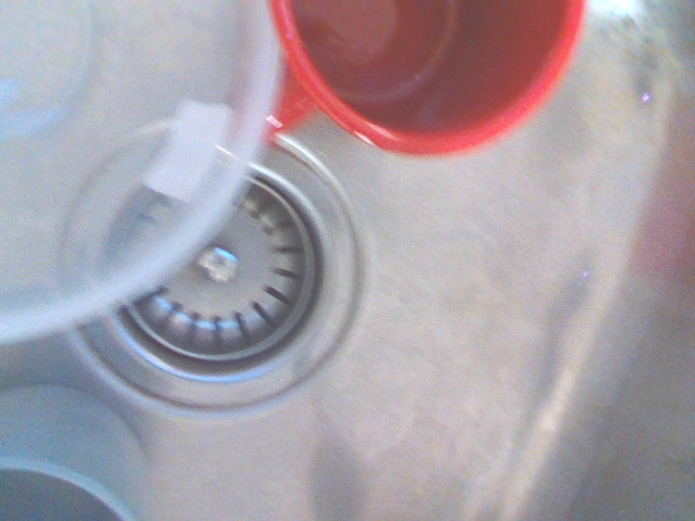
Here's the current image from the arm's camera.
[INFO] the red cup at (430, 65) distance from the drain at (217, 282): 4.8in
[INFO] closer to viewer the spot at pixel (27, 190) vs the drain at (217, 282): The spot at pixel (27, 190)
[INFO] the spot at pixel (608, 45) range from camera: 10.8in
[INFO] depth to the spot at pixel (133, 72): 8.7in
[INFO] distance the spot at pixel (133, 72) to the spot at pixel (474, 243): 6.1in
